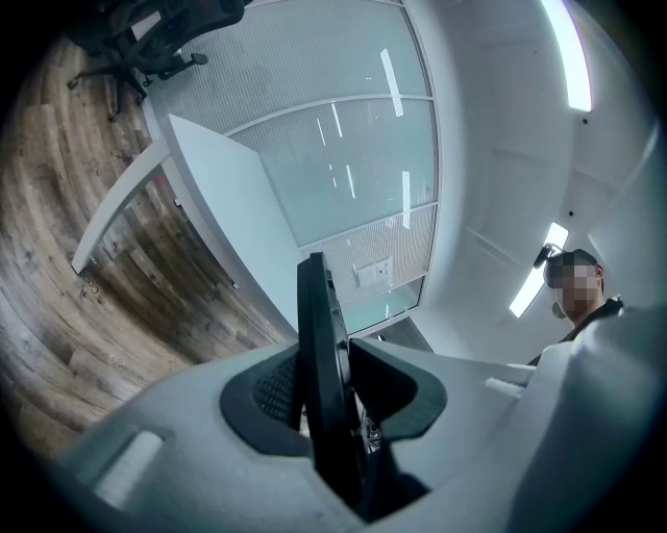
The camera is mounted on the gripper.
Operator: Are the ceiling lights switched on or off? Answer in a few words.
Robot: They are switched on.
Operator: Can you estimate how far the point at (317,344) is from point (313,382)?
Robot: 2.2 cm
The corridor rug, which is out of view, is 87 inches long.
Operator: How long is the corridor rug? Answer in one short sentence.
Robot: The corridor rug is 87 inches long.
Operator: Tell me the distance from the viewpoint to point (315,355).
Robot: 8.3 cm
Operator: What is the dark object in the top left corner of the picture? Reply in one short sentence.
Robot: It is a black office chair on wheels.
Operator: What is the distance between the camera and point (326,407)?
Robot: 6.3 cm
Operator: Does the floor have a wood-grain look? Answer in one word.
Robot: Yes
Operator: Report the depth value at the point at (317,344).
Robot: 8.8 cm
